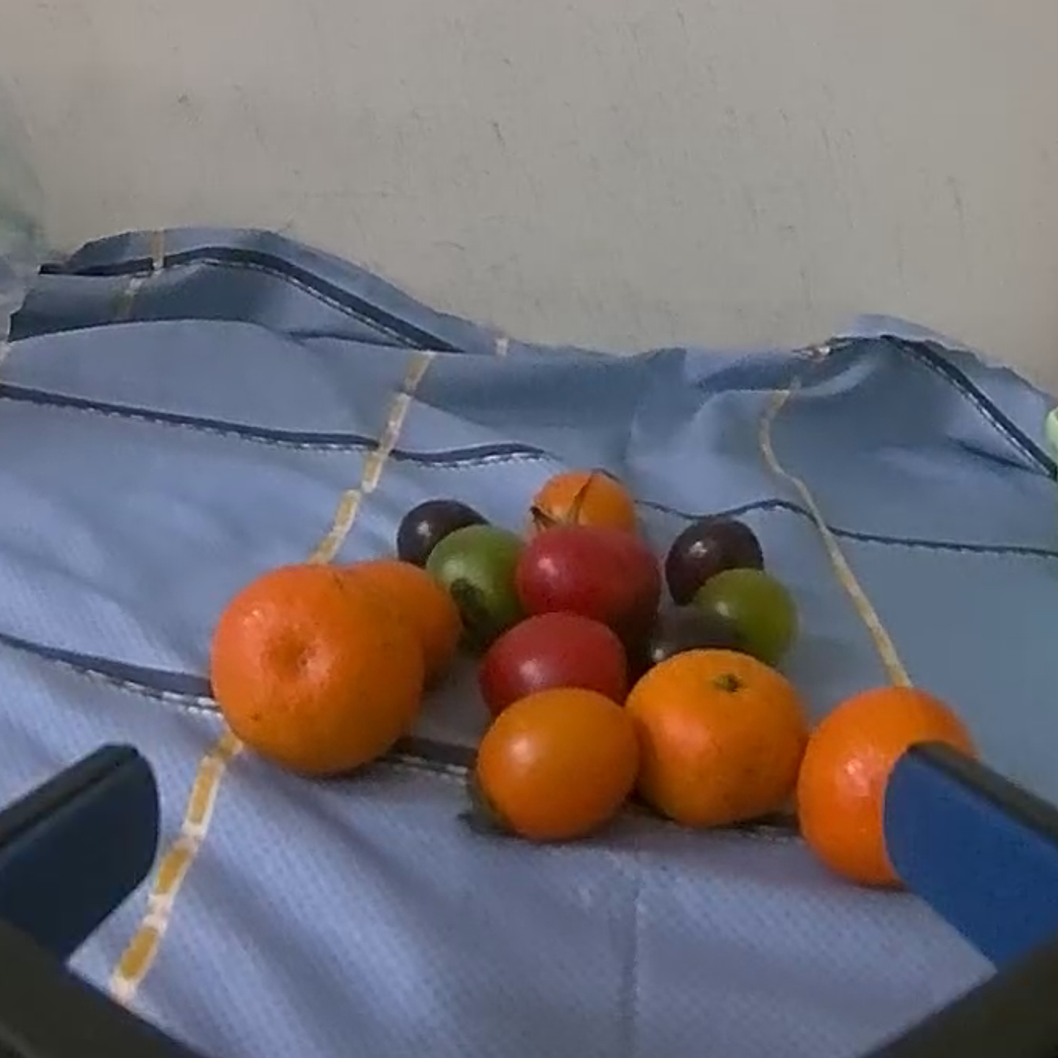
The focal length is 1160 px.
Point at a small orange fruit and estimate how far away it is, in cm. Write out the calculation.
Pixel: (313, 664)
Edge pixels: (220, 618), (410, 724)
Size in the image = sqrt((410 - 220)^2 + (724 - 618)^2) = 218 px
Real size ≈ 4.1 cm
Depth = focal length * real size / size in the image = 1160 * 4.1 / 218 = 21.8 cm
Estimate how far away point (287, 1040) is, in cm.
15.8
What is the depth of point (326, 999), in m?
0.168
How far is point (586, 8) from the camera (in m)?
0.423
